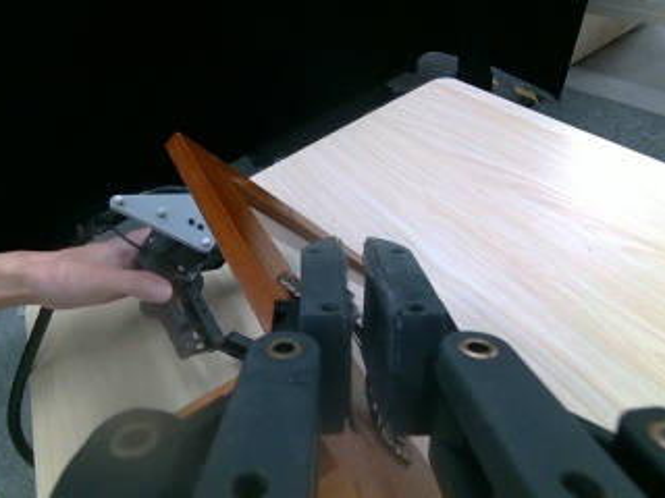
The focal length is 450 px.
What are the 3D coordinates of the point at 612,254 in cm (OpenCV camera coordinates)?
(22.7, 0.4, 37.5)

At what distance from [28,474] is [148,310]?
0.99 metres

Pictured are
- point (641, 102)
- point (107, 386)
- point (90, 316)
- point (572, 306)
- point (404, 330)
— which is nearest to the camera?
point (404, 330)

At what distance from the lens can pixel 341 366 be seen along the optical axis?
0.262 ft

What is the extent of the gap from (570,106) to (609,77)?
0.23 meters

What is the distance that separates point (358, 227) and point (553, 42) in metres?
1.11

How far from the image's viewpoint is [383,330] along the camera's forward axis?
8.5 cm

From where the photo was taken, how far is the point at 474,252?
1.332 ft

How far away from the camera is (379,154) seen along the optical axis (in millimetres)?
538

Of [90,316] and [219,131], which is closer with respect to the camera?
[90,316]

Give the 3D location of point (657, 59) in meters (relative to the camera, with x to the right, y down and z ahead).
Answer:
(1.222, -0.716, 1.741)

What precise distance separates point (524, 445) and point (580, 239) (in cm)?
38.9

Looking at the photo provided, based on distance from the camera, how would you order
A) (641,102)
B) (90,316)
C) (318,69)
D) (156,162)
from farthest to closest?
1. (641,102)
2. (318,69)
3. (156,162)
4. (90,316)

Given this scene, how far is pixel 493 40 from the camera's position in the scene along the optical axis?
142.5 centimetres

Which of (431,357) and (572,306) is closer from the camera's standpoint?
(431,357)

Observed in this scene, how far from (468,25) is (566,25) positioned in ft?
1.19

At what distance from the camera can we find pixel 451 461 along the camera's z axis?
72mm

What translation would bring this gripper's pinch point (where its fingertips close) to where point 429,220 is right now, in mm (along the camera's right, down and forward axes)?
(90, -34, 332)

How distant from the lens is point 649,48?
5.886 ft

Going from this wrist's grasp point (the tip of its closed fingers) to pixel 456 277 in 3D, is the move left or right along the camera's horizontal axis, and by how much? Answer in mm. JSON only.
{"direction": "right", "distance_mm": 101}

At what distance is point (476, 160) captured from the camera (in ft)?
1.61

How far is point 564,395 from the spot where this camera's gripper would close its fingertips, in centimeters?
26.2

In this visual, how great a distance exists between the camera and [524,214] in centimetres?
42.4

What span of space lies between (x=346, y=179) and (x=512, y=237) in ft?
0.64

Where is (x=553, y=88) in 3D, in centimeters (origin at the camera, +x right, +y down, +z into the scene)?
(64.1, -46.8, 133.2)

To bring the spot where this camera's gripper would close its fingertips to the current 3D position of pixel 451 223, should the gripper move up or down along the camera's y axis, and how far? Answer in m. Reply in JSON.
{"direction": "up", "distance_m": 0.031}

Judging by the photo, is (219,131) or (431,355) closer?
(431,355)
